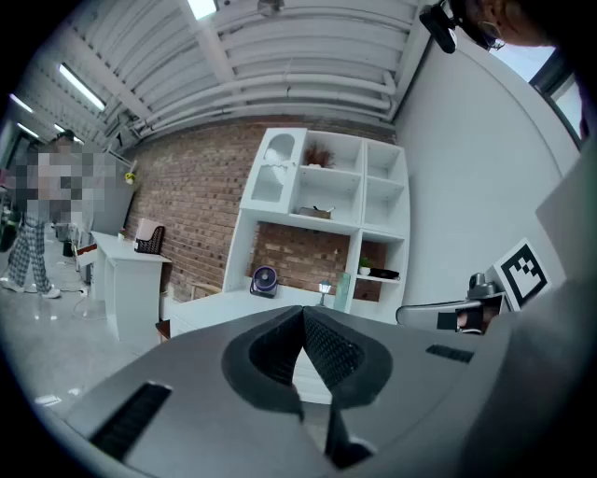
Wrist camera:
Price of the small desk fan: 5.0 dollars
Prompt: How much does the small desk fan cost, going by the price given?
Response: 5.0 dollars

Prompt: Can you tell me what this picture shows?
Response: A wide fisheye view over a dark gripper shows a white desk with a shelving unit against a brick wall, with a person standing off to the left.

Prompt: Measure the straight-line distance from the spot at pixel column 324, row 245 to the spot at pixel column 201, row 274. In cm, please. Tell me briefly.
Response: Around 106.6 centimetres.

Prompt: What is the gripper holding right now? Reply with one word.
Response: Nothing

Prompt: I'm wondering how far the arched cabinet door at column 278, row 171 is from the spot at pixel column 367, row 260. In cm, please. Tell me briefly.
Response: Around 73.8 centimetres, point to point.

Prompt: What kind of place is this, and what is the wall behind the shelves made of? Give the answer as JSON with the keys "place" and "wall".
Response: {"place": "indoor room", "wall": "brick"}

